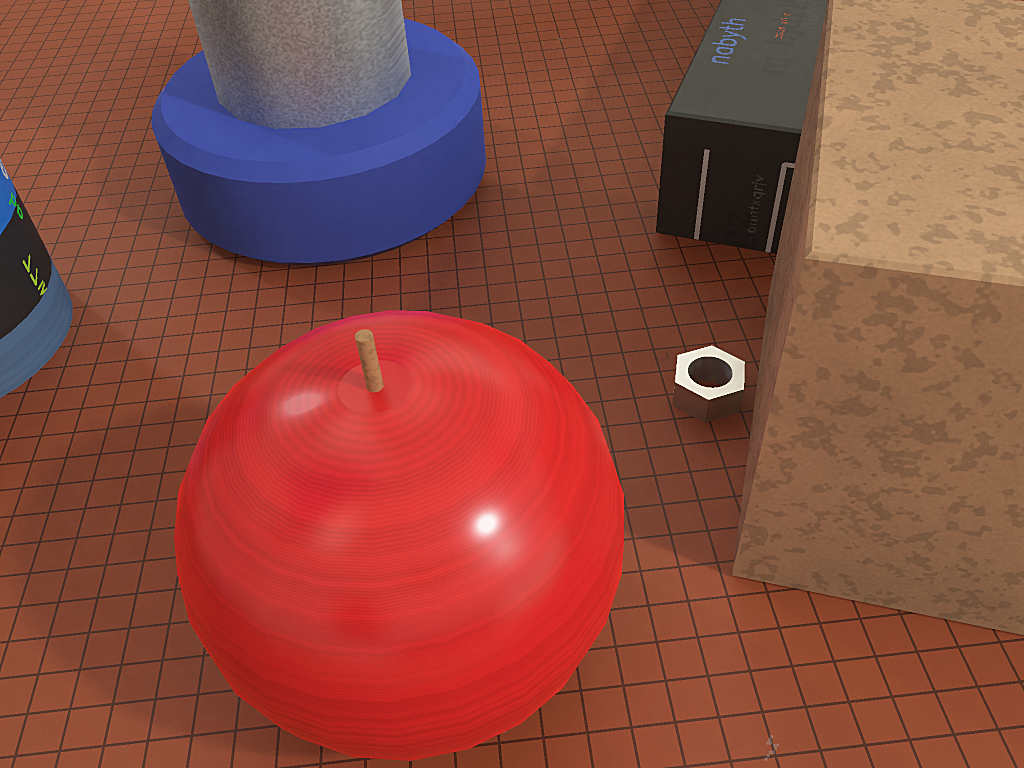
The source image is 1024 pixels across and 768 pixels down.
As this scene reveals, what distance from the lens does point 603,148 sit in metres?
0.305

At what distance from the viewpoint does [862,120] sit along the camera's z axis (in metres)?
0.153

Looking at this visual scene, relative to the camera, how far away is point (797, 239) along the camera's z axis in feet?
0.509

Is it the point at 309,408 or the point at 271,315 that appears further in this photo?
the point at 271,315

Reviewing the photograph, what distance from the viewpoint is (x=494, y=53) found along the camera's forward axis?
1.169 ft

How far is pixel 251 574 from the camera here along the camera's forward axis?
12.7cm

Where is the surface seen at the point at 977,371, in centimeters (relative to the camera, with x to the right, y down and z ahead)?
(6.9, -0.2, 13.5)

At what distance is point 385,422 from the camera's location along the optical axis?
130 millimetres

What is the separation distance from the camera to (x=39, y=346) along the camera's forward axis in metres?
0.241

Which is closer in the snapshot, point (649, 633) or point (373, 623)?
point (373, 623)

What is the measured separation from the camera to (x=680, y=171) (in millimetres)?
253

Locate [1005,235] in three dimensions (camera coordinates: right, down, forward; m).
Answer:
(0.070, -0.021, 0.130)

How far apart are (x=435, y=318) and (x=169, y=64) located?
27.0 cm

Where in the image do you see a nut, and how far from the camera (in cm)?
[712, 371], 22.6 cm

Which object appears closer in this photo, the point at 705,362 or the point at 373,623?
the point at 373,623

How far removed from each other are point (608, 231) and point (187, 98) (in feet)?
0.429

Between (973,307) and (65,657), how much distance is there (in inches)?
6.95

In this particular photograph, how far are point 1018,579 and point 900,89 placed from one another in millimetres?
90
